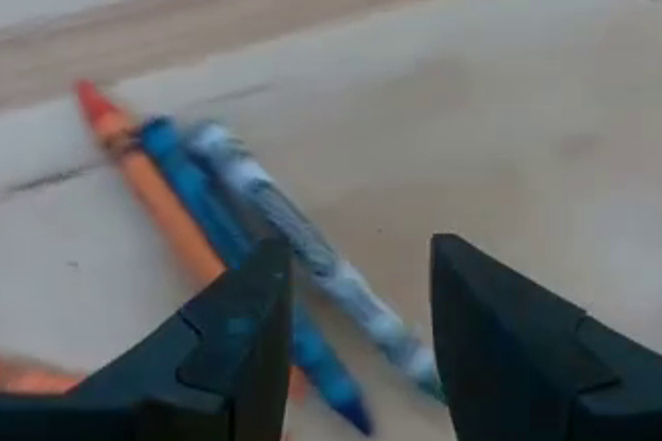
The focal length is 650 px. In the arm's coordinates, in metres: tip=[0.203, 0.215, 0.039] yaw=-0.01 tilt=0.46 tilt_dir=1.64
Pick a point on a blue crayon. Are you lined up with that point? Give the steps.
Blue crayon: at (314, 359)
Spot straight below the gripper: (358, 255)
Error right in the image ≈ -0.011 m
Error up in the image ≈ -0.024 m
Image right, in the arm's axes = (cos(yaw), sin(yaw)) = (cos(-0.01), sin(-0.01)) = (1.000, -0.010)
Image up, in the arm's axes = (-sin(yaw), cos(yaw)) = (0.010, 1.000)
Move = error right * image right + error up * image up = -0.011 * (1.000, -0.010) + (-0.024) * (0.010, 1.000) = (-0.011, -0.024) m
Goal = tip + move = (0.203, 0.215) + (-0.011, -0.024) = (0.192, 0.191) m
Distance to move = sqrt((-0.011)^2 + (-0.024)^2) = 0.026 m
Lined up (within 0.02 m)? 0.026 >= 0.02, so no
